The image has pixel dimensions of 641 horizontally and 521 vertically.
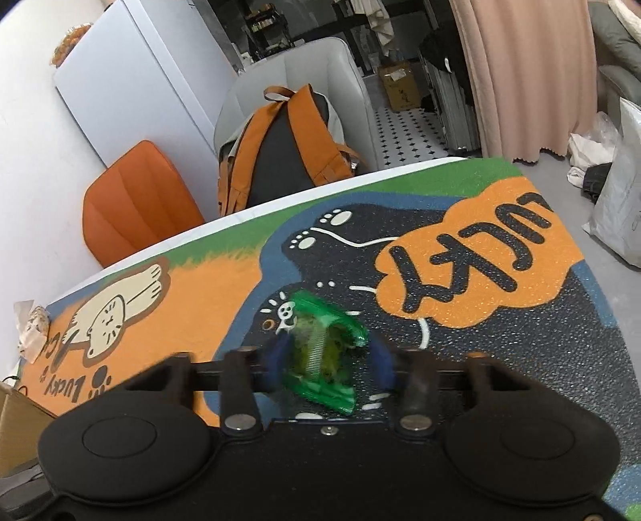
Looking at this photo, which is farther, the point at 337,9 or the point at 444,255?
the point at 337,9

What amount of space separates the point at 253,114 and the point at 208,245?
447 millimetres

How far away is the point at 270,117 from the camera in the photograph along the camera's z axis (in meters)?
0.601

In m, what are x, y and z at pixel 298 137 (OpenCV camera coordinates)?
(-0.058, -0.246, 0.545)

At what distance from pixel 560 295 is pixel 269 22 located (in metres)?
3.060

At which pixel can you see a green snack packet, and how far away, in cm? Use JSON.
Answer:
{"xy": [325, 353], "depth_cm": 13.4}

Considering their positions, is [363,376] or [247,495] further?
[363,376]

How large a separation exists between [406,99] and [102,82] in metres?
2.284

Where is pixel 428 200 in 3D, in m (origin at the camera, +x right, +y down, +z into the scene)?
(0.085, -0.054, 0.241)

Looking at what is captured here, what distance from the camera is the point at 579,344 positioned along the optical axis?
0.112 metres

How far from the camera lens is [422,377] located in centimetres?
7.7

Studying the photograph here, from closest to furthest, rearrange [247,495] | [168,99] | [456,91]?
[247,495]
[168,99]
[456,91]

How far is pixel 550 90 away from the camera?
95.1 centimetres

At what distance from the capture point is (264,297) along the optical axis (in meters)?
0.236

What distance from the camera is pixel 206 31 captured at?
35.53 inches

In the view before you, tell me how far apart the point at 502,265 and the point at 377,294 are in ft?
0.280

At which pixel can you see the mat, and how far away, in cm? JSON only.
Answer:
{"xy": [521, 345], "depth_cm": 13.0}

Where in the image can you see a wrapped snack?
(34, 329)

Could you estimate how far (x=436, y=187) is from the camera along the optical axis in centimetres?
24.8

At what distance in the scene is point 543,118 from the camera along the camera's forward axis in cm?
106.9
